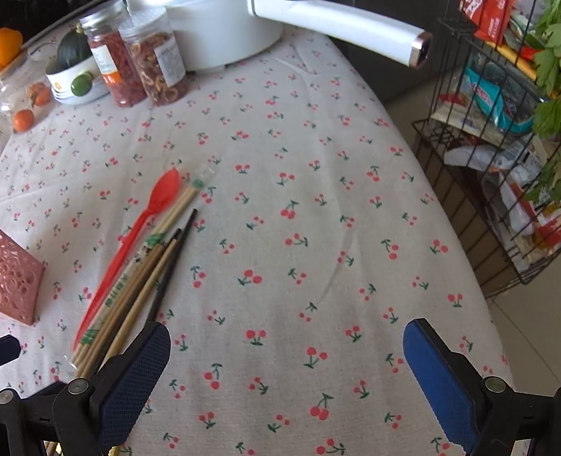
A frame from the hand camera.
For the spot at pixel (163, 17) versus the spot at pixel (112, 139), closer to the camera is the spot at pixel (163, 17).
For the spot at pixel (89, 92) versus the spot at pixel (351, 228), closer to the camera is the spot at pixel (351, 228).
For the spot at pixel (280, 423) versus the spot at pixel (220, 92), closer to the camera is the spot at pixel (280, 423).
